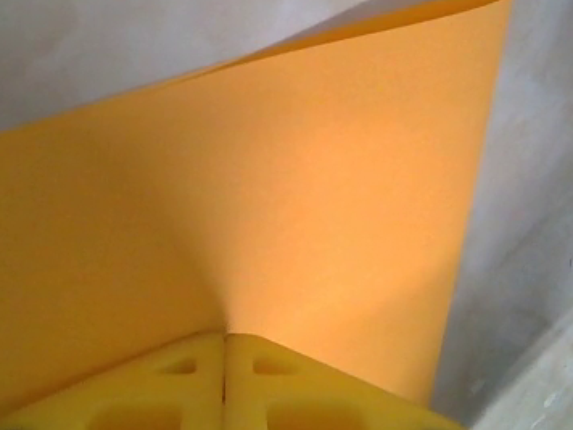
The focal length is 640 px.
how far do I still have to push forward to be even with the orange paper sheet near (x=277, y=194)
Looks like 0.6 centimetres.

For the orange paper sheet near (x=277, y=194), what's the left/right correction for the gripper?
0.7 centimetres right, roughly.

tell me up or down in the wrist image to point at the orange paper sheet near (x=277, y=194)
Go up.

